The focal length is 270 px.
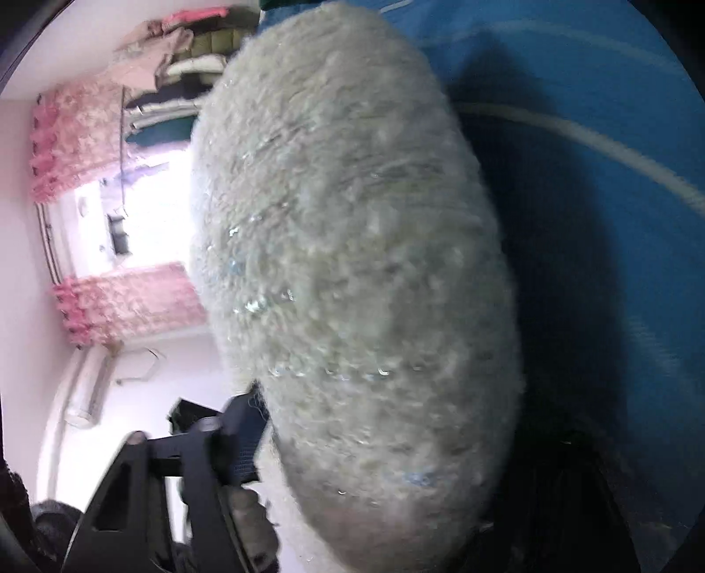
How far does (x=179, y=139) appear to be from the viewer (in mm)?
1353

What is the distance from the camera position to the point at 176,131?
51.81 inches

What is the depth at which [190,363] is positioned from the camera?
7.504 feet

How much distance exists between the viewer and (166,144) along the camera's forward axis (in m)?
1.34

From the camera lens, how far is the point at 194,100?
1.19 meters

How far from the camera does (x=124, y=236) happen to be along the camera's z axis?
128.86 inches
